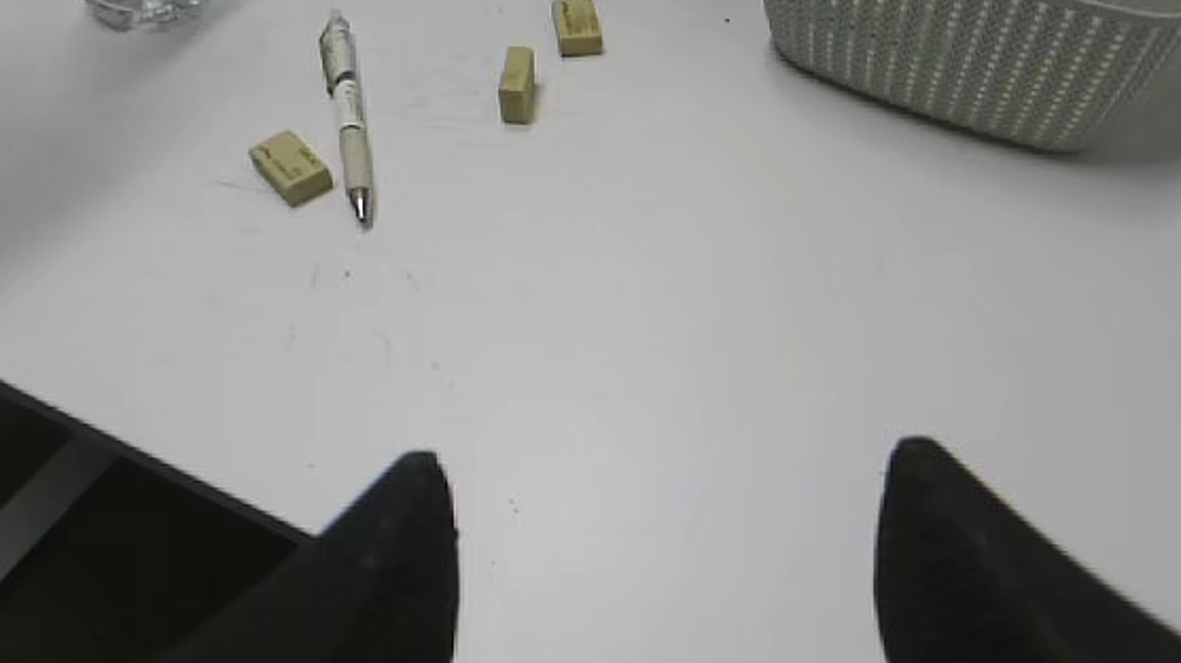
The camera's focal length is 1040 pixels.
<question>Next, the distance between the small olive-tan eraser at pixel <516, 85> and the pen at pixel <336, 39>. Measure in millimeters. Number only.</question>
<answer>102</answer>
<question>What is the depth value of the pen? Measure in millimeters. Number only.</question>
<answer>509</answer>
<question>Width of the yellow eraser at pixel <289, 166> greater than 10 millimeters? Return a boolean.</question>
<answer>true</answer>
